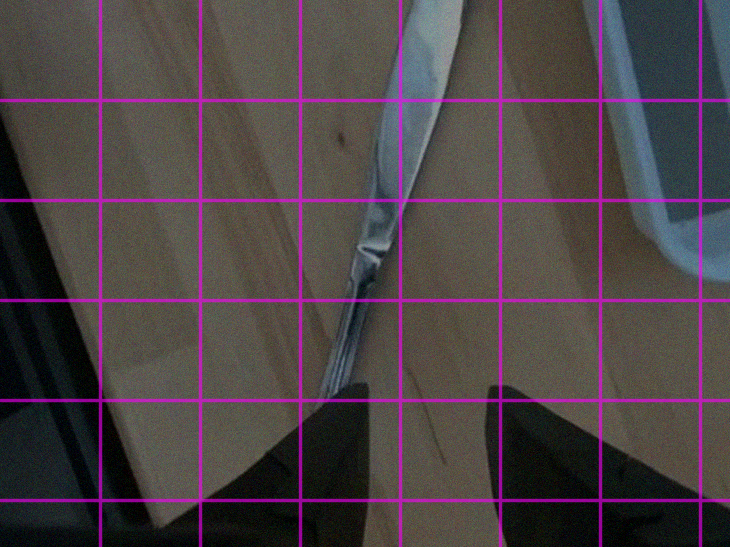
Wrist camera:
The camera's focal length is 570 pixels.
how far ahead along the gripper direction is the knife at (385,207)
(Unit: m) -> ~0.109 metres
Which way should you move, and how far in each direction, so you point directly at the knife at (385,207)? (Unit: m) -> 0.008 metres to the left / 0.019 metres up
